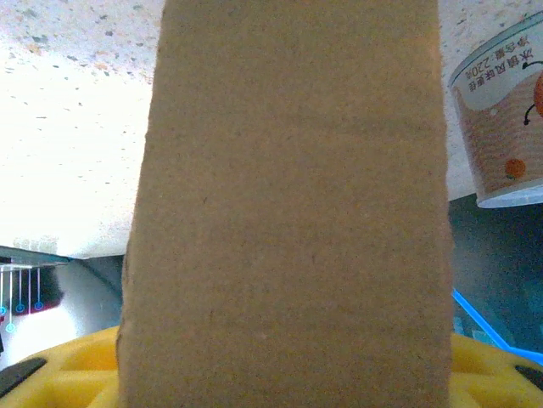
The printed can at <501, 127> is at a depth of 131 millimeters.
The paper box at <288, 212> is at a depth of 52 millimeters.
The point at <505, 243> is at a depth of 498 millimeters.
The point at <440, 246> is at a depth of 51 millimeters.
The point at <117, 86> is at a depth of 130 millimeters.
